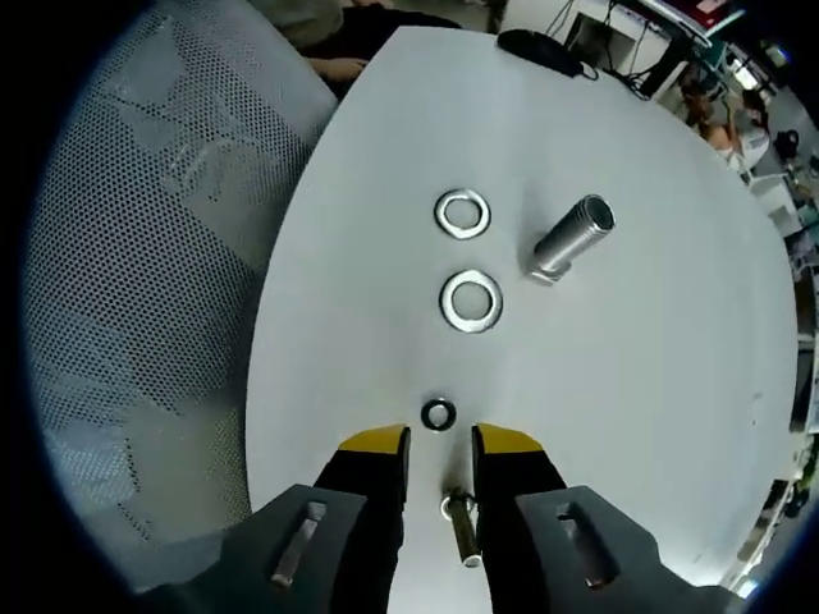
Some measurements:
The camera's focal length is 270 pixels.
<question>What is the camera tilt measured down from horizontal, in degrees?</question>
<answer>80</answer>
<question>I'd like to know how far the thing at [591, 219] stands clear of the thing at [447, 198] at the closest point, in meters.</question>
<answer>0.032</answer>
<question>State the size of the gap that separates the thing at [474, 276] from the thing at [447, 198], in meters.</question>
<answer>0.020</answer>
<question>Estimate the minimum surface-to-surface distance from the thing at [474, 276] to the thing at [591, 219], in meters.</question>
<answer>0.019</answer>
